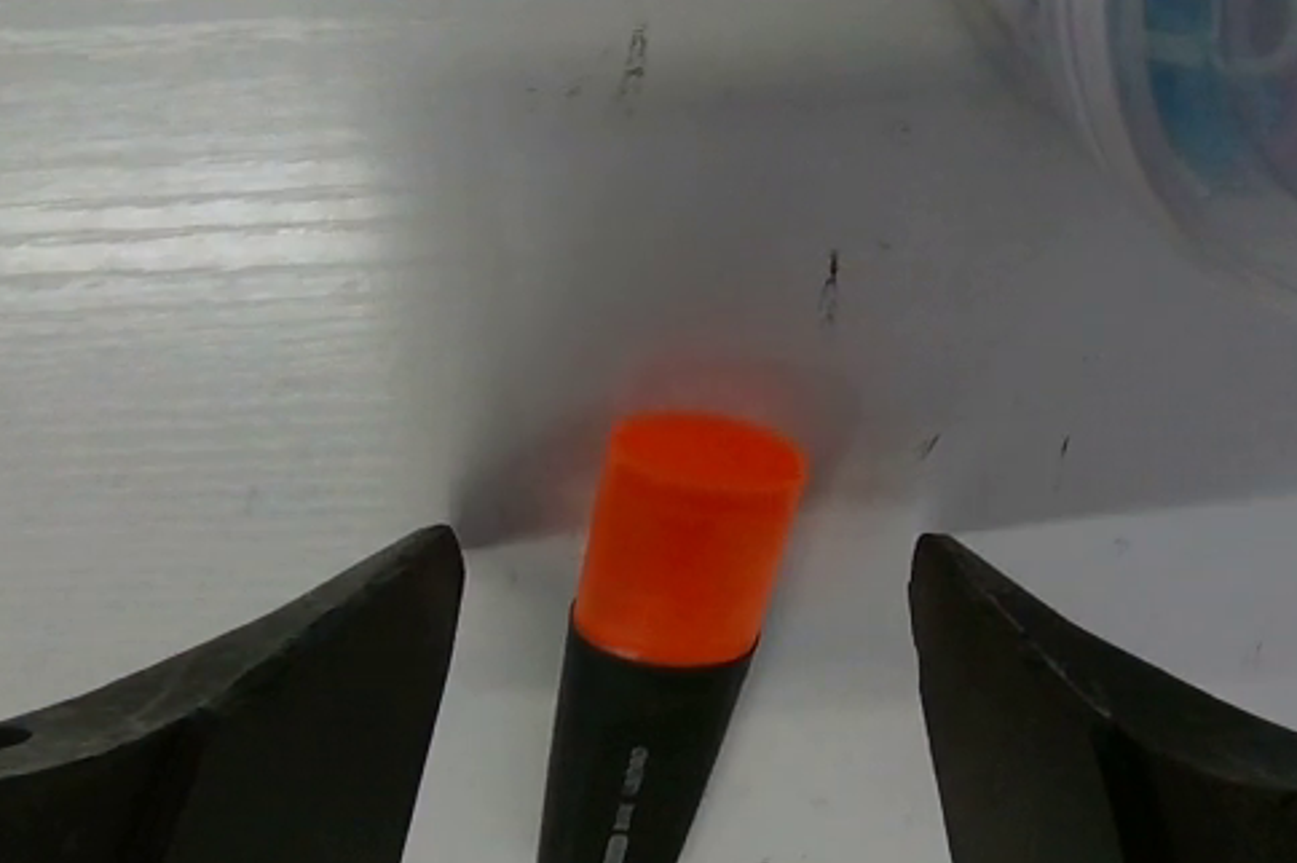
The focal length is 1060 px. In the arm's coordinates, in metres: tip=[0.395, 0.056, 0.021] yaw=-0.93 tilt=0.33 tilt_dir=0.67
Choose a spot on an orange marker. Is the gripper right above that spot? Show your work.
Orange marker: pixel (700, 486)
Where the gripper would land: (679, 557)
Gap right in the picture ≈ 0.003 m
Gap up in the picture ≈ 0.016 m
Picture right, in the arm's axes = (cos(yaw), sin(yaw)) = (cos(-0.93), sin(-0.93)) = (0.598, -0.802)
Picture up, in the arm's axes = (-sin(yaw), cos(yaw)) = (0.802, 0.598)
Move = gap right · picture right + gap up · picture up = 0.003 · (0.598, -0.802) + 0.016 · (0.802, 0.598) = (0.015, 0.007) m
Goal = tip + move = (0.395, 0.056) + (0.015, 0.007) = (0.410, 0.063) m
Distance to move = √(0.015² + 0.007²) = 0.017 m
Lined up (within 0.02 m)? 0.017 < 0.02, so yes
